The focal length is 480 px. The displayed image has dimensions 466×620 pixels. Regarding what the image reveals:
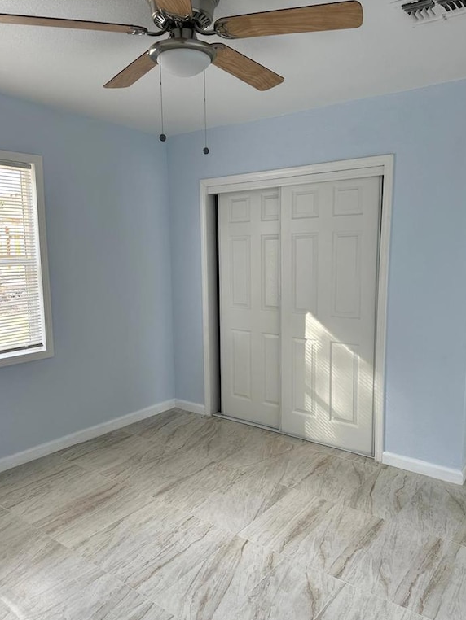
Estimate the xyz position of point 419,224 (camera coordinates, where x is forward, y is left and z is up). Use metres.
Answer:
(3.01, -1.16, 0.53)

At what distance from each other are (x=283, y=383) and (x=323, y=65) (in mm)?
2249

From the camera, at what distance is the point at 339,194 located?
3368mm

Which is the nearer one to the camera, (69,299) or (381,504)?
(381,504)

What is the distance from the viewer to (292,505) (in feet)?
9.21

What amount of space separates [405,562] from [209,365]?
2.29m

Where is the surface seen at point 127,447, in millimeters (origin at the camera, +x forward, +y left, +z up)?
(3618, 798, -1038)

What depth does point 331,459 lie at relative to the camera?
11.2ft

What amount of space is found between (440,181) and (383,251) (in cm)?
53

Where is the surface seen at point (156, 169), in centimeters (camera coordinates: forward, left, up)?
(415, 66, 121)

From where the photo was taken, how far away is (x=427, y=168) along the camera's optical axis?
2954mm

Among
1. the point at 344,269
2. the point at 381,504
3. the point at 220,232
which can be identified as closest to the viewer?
the point at 381,504

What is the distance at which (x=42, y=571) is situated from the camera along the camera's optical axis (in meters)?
2.23

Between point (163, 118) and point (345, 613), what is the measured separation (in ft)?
10.8

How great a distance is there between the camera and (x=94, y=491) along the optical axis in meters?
2.97

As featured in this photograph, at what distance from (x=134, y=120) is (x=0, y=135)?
0.98 m

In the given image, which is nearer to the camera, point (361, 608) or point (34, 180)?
point (361, 608)

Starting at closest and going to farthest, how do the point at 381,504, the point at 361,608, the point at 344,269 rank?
the point at 361,608 < the point at 381,504 < the point at 344,269

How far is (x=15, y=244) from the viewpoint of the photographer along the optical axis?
3.16 meters

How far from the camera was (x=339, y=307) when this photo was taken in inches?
136

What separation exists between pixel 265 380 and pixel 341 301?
0.99 meters

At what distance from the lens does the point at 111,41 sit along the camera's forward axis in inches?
88.4

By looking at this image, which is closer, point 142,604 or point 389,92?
point 142,604
